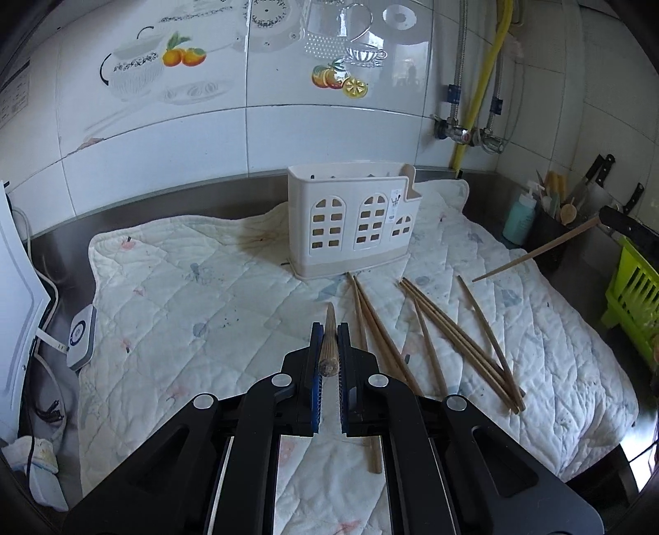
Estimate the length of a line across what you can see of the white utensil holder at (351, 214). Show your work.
True size: about 15.5 cm
Edges: (353, 163), (357, 270)
Size in pixels = sqrt((357 - 353)^2 + (270 - 163)^2) = 107 px
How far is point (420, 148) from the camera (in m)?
0.46
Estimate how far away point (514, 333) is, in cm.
28.1
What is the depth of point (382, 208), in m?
0.32
